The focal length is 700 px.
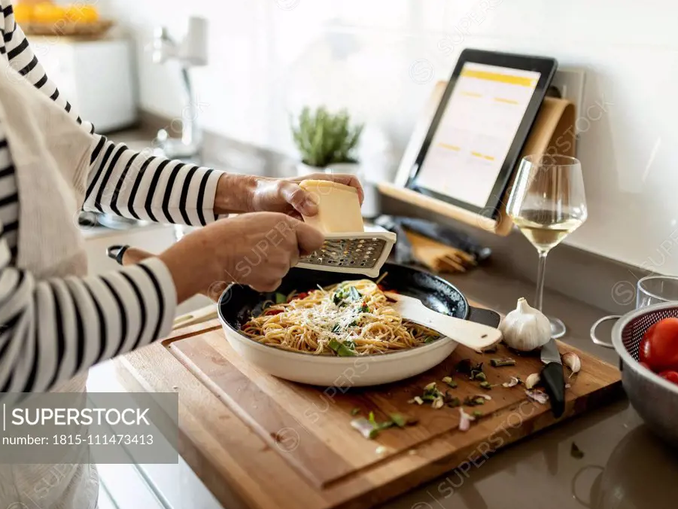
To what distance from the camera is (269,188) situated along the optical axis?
1.02m

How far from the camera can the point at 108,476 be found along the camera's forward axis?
110 centimetres

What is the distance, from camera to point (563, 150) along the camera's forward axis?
48.2 inches

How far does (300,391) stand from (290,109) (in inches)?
46.1

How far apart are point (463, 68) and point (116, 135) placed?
1698mm

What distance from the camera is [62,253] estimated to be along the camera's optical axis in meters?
0.72

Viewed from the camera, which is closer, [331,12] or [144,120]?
[331,12]

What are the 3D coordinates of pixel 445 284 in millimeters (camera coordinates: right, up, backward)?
(168, -47, -1107)

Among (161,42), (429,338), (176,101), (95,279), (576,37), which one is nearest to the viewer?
(95,279)

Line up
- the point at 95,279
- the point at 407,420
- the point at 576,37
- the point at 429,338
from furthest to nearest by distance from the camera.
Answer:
1. the point at 576,37
2. the point at 429,338
3. the point at 407,420
4. the point at 95,279

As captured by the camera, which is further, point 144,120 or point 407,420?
point 144,120

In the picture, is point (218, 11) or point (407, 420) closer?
point (407, 420)

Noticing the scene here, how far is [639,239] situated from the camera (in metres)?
1.16

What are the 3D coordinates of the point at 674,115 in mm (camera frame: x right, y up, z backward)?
(518, 214, -1075)

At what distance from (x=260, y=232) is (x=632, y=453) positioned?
526 mm

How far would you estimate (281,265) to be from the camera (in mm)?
815

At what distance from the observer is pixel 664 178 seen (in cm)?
111

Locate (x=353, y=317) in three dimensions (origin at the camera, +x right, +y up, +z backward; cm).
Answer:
(2, -9, -101)

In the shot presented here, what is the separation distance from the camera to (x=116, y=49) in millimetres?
2594

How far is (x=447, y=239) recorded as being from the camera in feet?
4.73

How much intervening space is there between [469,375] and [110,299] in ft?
1.66

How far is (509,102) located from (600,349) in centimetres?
47

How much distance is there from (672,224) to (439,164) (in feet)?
1.48
